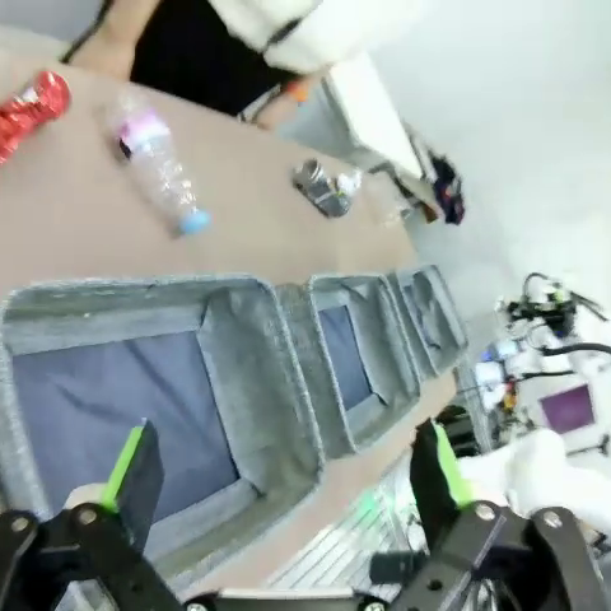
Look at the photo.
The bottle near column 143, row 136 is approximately five centimetres in width.
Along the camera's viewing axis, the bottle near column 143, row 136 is forty-four centimetres out.
